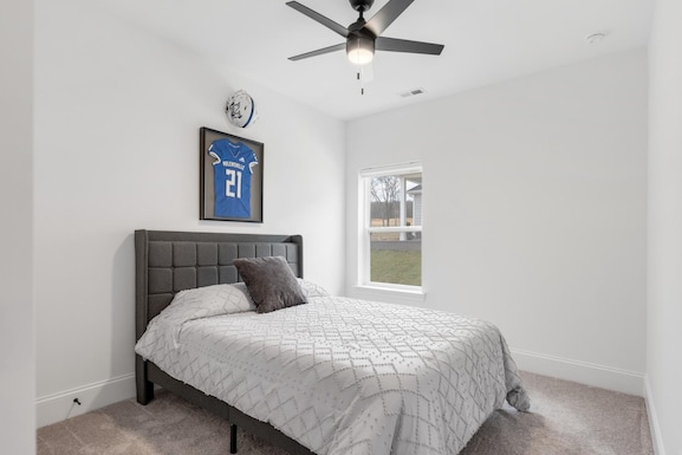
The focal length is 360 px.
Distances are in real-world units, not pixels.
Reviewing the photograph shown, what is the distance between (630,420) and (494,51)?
2.77 m

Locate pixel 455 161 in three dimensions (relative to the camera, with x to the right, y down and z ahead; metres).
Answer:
(1.18, -0.68, 3.66)

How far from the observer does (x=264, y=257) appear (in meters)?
3.34

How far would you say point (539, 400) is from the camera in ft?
8.36

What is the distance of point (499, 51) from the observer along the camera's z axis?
2839 mm

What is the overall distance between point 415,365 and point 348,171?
10.9 ft

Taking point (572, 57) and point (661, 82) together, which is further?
point (572, 57)

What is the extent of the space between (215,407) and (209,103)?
2382mm

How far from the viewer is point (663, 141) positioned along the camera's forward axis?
1898 millimetres

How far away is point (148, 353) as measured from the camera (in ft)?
7.95

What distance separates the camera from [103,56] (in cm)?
252

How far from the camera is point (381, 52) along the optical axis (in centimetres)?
291

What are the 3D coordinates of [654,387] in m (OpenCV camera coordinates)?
(1.92, 0.98, 2.13)

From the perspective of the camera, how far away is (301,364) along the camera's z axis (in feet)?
5.29

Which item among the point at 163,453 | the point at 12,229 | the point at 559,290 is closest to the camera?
the point at 12,229

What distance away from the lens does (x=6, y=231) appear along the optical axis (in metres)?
0.85

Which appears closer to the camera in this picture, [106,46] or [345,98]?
[106,46]

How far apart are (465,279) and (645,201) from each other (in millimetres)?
1568

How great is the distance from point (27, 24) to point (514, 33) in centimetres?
278

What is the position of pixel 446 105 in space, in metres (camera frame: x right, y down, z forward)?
(1.09, -1.26, 3.73)

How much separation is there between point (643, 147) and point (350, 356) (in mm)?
2761

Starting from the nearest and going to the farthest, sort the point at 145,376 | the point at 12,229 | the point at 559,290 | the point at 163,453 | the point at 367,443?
the point at 12,229 < the point at 367,443 < the point at 163,453 < the point at 145,376 < the point at 559,290

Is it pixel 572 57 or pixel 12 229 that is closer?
pixel 12 229
